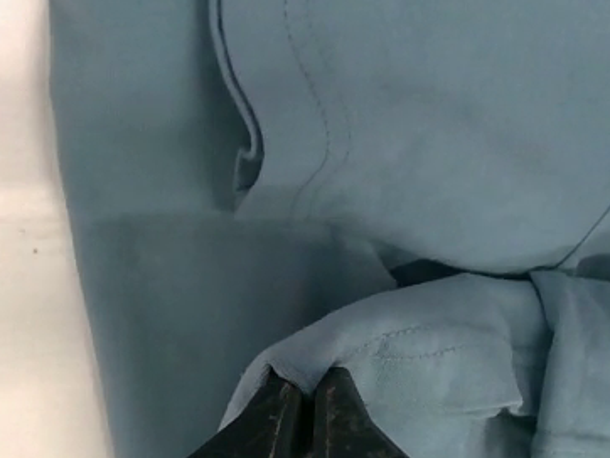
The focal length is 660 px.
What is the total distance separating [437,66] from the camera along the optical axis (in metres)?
0.188

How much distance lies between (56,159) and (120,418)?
8.6 centimetres

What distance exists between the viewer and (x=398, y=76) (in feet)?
0.603

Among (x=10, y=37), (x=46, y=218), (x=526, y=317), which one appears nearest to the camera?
(x=10, y=37)

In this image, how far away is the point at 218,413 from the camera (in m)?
0.217

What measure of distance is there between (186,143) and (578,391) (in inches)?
5.56

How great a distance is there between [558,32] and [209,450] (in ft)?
0.542

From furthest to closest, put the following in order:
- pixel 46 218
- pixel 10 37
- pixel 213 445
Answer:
pixel 46 218 > pixel 10 37 > pixel 213 445

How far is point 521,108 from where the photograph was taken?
204 mm

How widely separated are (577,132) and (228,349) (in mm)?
133

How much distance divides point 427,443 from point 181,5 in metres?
0.131

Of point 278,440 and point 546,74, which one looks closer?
point 278,440

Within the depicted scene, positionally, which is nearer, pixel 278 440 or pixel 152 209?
pixel 278 440

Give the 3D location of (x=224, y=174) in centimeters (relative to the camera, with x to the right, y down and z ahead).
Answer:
(-2.1, -1.4, 18.3)

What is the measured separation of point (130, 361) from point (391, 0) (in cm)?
12.7

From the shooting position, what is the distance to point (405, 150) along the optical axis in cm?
18.9

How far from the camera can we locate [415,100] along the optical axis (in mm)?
187

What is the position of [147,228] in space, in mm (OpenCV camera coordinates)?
(-43, 0, 186)

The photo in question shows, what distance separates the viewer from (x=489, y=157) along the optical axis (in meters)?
0.204

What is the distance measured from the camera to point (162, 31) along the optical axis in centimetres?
16.4

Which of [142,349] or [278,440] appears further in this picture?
[142,349]

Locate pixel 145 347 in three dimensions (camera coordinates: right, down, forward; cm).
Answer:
(-4.8, 3.6, 20.1)

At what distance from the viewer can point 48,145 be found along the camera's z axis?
174mm
